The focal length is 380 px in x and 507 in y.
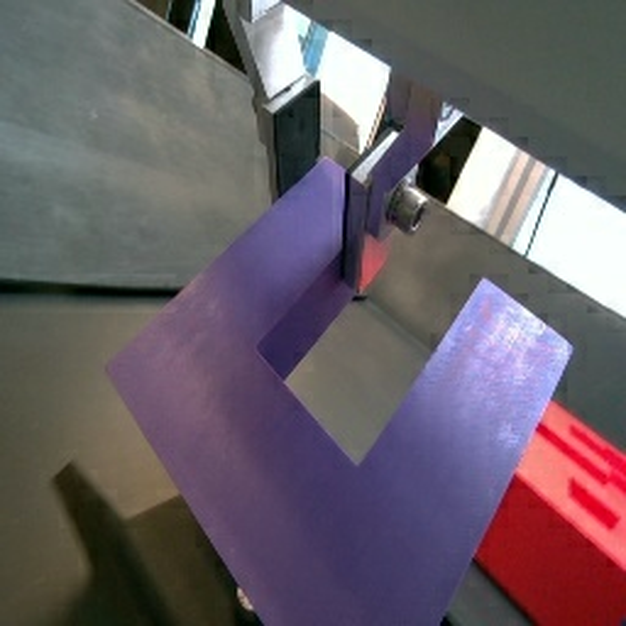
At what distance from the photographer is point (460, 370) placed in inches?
5.99

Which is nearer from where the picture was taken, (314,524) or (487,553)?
(314,524)

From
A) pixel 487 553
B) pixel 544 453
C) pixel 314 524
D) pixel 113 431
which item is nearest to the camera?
pixel 314 524

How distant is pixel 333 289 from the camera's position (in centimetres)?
19.8

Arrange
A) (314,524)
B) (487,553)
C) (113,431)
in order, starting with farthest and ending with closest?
(487,553) > (113,431) > (314,524)

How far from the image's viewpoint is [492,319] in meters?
0.162

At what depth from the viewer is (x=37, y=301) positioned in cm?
23.0

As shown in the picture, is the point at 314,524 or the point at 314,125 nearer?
the point at 314,524

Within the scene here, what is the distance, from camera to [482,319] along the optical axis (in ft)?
0.531

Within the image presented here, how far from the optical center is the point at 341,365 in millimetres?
370

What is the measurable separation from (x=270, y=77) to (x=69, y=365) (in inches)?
6.08

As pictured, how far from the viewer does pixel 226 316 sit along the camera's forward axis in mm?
172

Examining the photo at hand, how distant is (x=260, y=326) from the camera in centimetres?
16.9

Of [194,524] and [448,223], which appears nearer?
[194,524]

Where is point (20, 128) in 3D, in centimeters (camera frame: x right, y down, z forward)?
(-18.3, -8.9, 24.2)

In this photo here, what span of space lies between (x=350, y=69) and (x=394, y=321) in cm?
233.3

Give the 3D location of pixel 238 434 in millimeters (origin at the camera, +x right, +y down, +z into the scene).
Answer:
(-26, 35, 146)

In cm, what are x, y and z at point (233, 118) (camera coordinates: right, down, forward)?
(-8.1, -16.1, 42.2)

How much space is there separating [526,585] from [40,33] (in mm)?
416

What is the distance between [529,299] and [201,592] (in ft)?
1.622

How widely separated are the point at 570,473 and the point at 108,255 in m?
0.345

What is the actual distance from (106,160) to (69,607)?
23.7 centimetres

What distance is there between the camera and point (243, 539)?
0.426 ft
